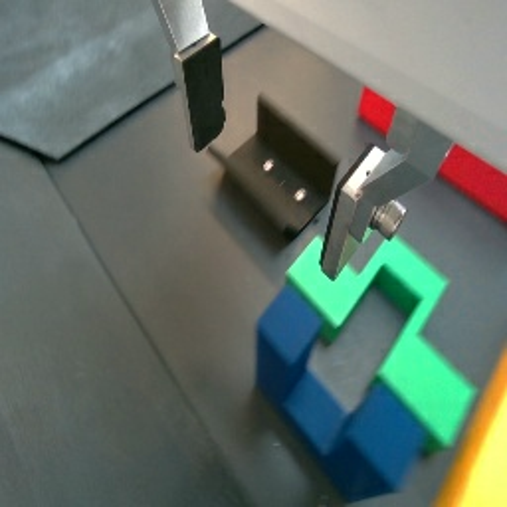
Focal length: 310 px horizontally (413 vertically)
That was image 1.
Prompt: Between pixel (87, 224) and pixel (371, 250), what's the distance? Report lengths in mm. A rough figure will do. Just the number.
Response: 321

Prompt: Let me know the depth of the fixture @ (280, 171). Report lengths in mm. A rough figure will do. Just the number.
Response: 379

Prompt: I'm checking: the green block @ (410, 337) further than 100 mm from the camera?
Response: yes

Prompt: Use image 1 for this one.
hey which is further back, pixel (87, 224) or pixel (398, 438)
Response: pixel (87, 224)

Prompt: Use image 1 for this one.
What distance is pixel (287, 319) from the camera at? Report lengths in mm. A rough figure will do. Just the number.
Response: 194

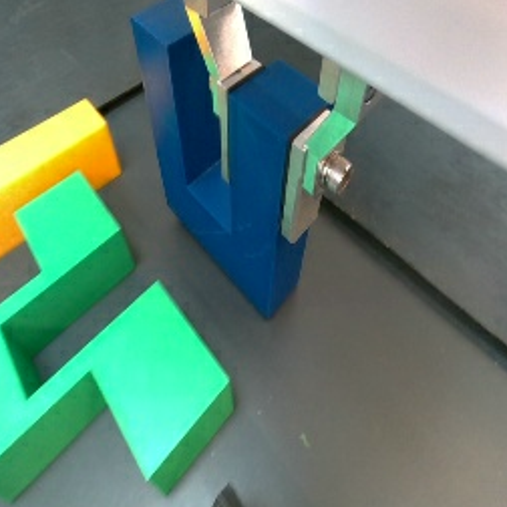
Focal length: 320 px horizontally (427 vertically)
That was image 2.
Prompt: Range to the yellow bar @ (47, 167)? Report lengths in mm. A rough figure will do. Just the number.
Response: 216

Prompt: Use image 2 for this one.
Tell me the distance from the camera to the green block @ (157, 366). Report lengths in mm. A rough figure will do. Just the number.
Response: 148

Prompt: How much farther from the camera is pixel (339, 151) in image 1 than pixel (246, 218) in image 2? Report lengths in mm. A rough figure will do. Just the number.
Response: 241

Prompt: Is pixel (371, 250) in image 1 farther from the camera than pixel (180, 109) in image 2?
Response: yes

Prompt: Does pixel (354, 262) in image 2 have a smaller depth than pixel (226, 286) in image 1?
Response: yes

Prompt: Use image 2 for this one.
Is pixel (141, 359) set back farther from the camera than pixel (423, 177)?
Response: no

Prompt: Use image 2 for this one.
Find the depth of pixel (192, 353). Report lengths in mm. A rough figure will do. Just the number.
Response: 151

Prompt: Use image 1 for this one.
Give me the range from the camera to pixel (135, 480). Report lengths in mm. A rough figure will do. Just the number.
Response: 196

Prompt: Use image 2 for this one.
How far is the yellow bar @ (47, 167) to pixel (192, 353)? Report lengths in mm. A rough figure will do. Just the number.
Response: 155

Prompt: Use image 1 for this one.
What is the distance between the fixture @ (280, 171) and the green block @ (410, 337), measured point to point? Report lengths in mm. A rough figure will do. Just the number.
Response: 201

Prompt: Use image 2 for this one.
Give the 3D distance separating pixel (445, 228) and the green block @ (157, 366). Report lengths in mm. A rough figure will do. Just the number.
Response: 174

